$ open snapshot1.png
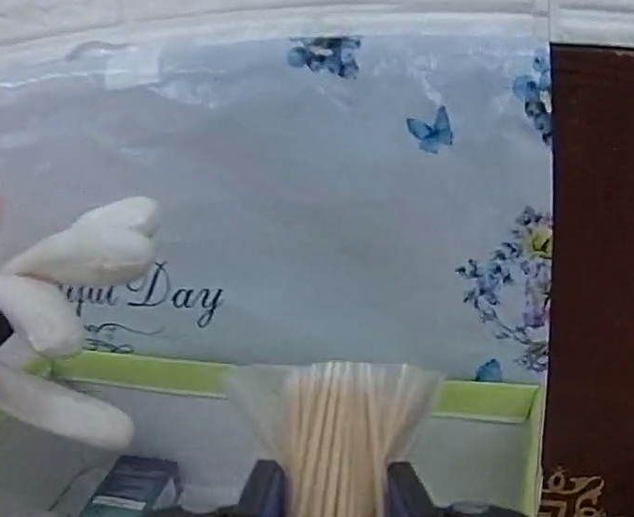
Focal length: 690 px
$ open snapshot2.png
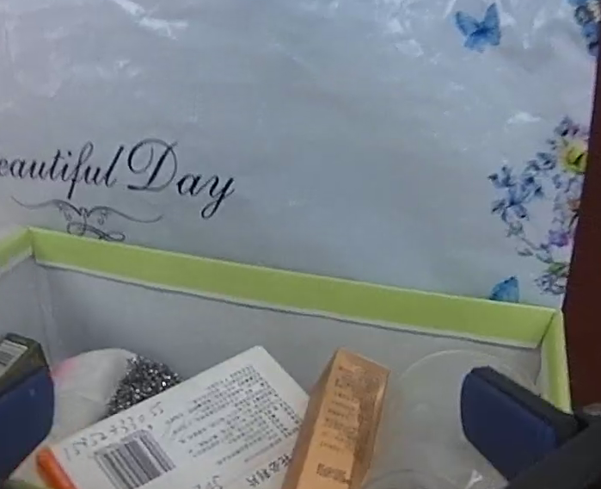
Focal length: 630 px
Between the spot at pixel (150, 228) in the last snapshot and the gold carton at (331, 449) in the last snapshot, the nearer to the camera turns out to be the gold carton at (331, 449) in the last snapshot.
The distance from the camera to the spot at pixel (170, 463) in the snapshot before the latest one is 38.0 cm.
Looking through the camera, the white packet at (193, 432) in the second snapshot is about 24.2 cm away.
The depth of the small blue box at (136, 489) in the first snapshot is 36.2 cm.
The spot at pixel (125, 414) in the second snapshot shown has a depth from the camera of 23.6 cm.
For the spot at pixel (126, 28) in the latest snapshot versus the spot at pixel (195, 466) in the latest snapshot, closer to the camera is the spot at pixel (195, 466) in the latest snapshot.
